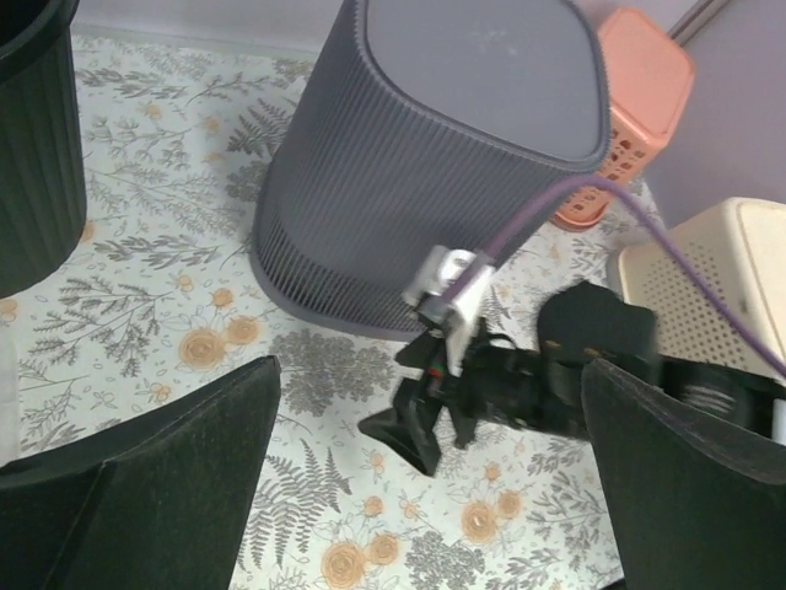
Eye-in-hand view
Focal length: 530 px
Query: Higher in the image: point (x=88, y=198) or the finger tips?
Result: Point (x=88, y=198)
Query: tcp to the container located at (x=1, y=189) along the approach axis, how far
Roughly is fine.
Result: About 0.18 meters
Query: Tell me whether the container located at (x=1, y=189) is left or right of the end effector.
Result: Left
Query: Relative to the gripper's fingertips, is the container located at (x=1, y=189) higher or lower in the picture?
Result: Higher
